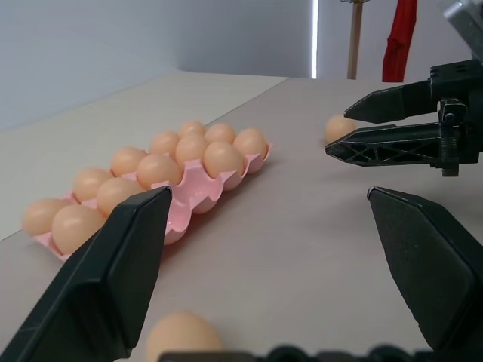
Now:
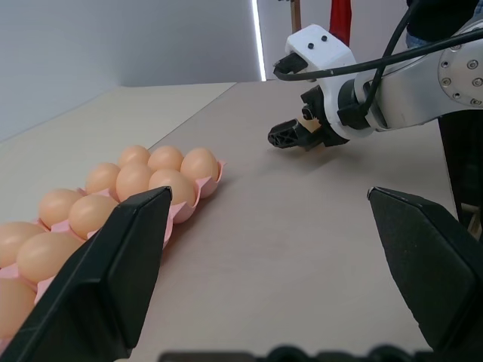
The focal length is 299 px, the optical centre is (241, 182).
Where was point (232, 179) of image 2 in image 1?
[278, 161]
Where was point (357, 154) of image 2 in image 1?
hidden
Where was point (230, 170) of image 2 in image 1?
[277, 152]
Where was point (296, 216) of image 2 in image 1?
[334, 199]
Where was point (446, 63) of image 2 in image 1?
out of view
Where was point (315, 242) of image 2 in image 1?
[350, 222]
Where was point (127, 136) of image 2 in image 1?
[183, 114]
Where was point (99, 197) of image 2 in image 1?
[163, 157]
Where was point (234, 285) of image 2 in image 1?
[271, 246]
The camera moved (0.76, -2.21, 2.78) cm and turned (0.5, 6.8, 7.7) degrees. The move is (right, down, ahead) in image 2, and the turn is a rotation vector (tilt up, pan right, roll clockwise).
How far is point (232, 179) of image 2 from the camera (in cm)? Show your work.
In image 1: (278, 161)
Lens distortion: small
Without the rotation = (278, 161) rotated by (-0.5, -6.8, -7.7) degrees = (239, 161)
Disparity in y = 161 - 179 = -18 px
Pixels from centre = 161 - 182 = -21 px
Depth = (focal length * move down - pixels from centre * move ahead) / disparity = (299 * (-2.21) - (-21) * 2.78) / (-18) = (-660.79 - (-58.38)) / (-18) = -602.41 / (-18) = 33.5 cm
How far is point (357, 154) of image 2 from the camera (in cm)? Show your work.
In image 1: hidden, so can't triangulate
Estimated depth ~ 34.1 cm
